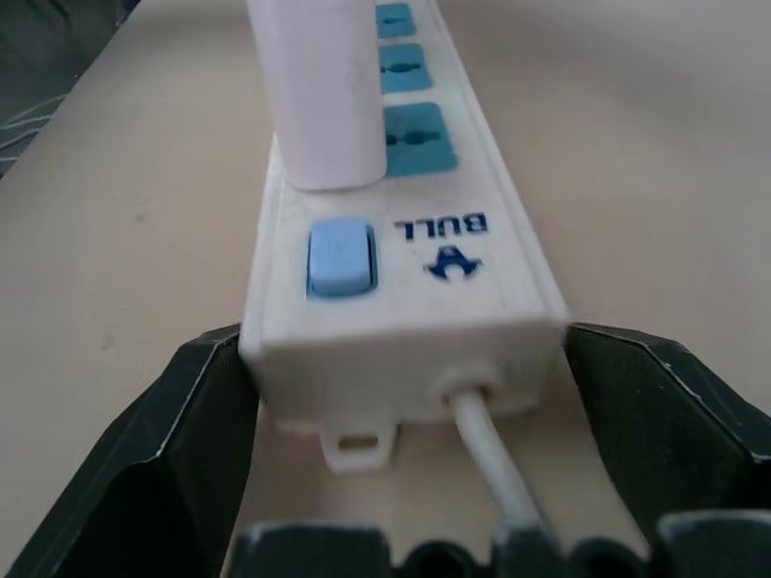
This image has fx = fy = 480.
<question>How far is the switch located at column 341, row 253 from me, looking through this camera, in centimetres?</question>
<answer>8.7 cm</answer>
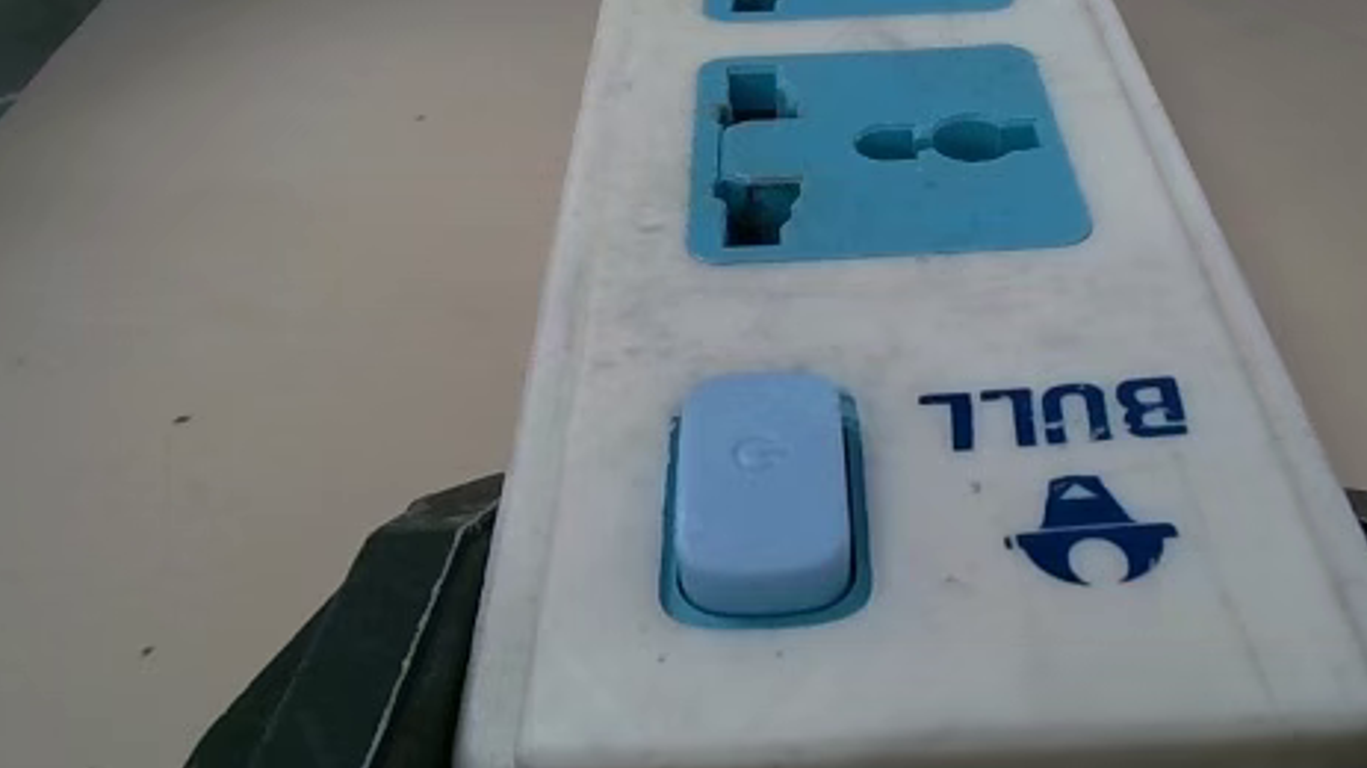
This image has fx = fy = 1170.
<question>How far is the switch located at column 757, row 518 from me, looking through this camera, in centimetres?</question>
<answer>6.9 cm</answer>
